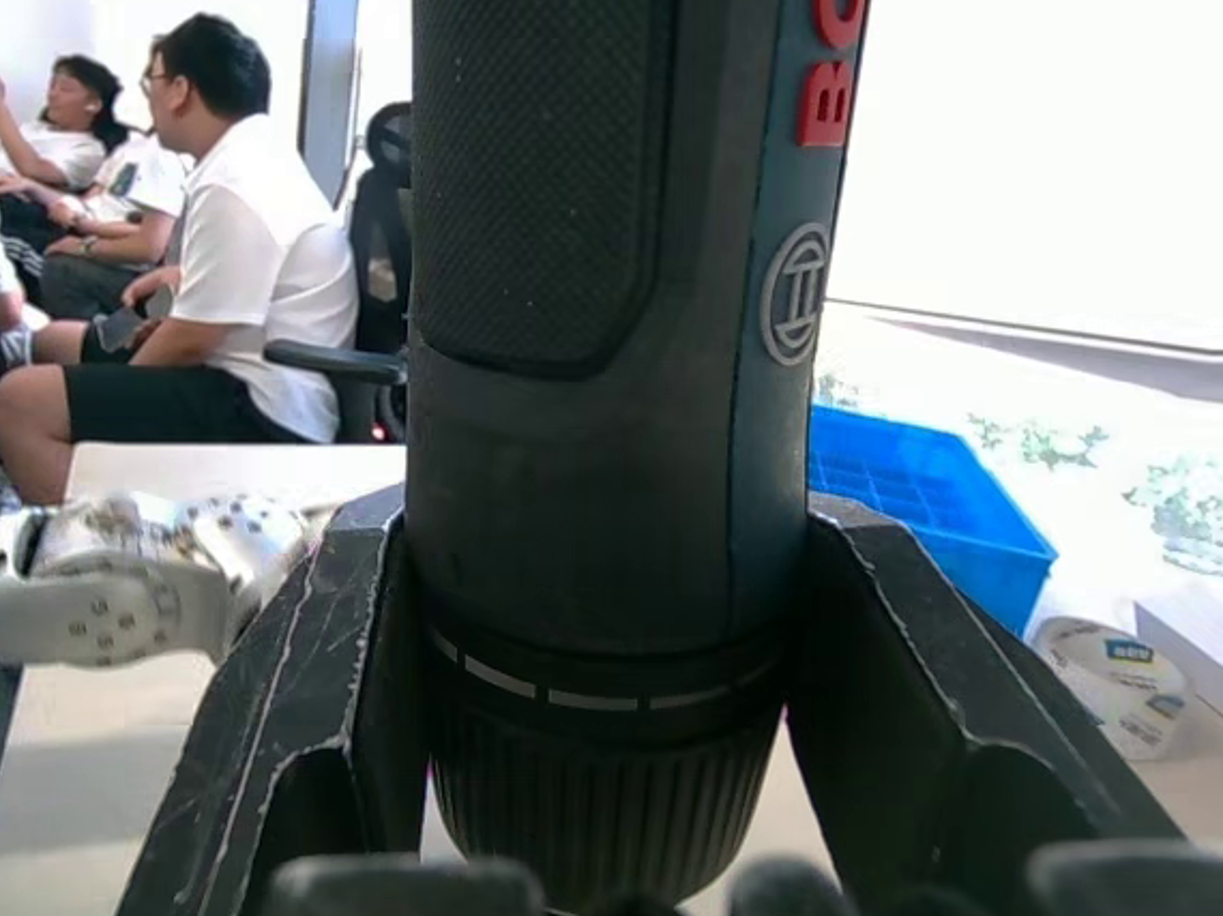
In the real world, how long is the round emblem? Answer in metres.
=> approx. 0.011 m
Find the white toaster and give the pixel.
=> no white toaster in this image
